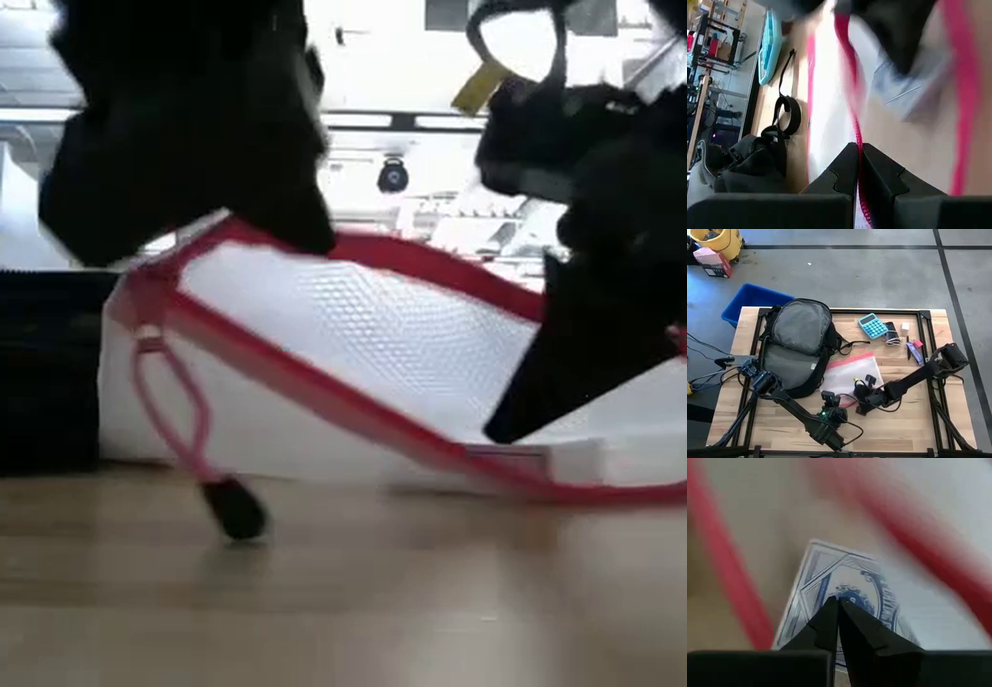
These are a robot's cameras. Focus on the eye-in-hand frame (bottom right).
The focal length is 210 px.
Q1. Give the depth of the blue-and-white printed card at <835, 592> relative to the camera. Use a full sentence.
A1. Looking through the camera, the blue-and-white printed card at <835, 592> is about 0.109 m away.

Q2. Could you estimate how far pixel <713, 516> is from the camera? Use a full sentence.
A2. Pixel <713, 516> sits 0.119 m from the camera.

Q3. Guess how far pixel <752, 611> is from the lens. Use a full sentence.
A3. Pixel <752, 611> appears at a camera distance of 0.108 m.

